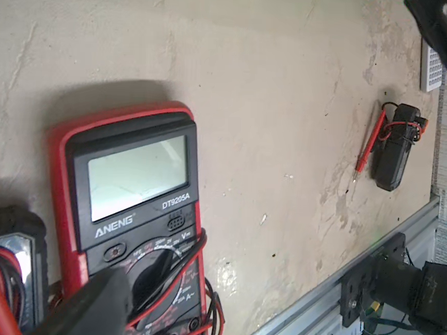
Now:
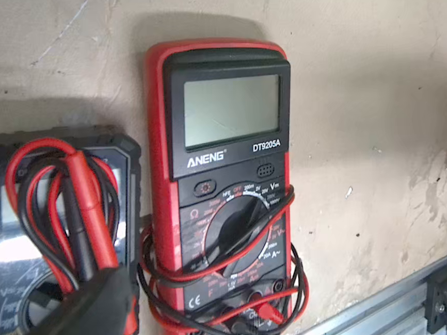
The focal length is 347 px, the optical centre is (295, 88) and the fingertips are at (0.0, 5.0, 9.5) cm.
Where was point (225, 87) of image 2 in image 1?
[130, 157]
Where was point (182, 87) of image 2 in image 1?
[86, 166]
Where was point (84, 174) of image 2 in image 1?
out of view
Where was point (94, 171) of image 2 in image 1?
out of view
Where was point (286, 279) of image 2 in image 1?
[202, 316]
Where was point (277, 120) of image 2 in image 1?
[186, 175]
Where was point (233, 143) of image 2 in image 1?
[142, 206]
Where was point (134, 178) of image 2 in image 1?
[40, 256]
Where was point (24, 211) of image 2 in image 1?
out of view
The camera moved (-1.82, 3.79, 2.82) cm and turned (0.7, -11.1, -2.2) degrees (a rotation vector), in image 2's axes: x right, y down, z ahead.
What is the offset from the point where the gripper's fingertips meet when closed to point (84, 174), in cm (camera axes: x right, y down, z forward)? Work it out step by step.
Same point in image 1: out of view, so can't triangulate
Depth: about 14.2 cm
Right of the camera: about -8.6 cm
Down from the camera: about 3.3 cm
Offset = (right, down, depth) - fingertips = (-8.6, 3.3, 14.2) - (0.0, 5.0, 9.5) = (-8.6, -1.7, 4.7) cm
If I closed now, would that point be between the fingertips? no
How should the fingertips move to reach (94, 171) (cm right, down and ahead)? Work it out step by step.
Same point in image 1: out of view, so can't triangulate
Depth: about 15.5 cm
Right of the camera: about -8.9 cm
Down from the camera: about 3.5 cm
Offset = (right, down, depth) - fingertips = (-8.9, 3.5, 15.5) - (0.0, 5.0, 9.5) = (-8.9, -1.5, 6.0) cm
If I closed now, would that point be between the fingertips? no
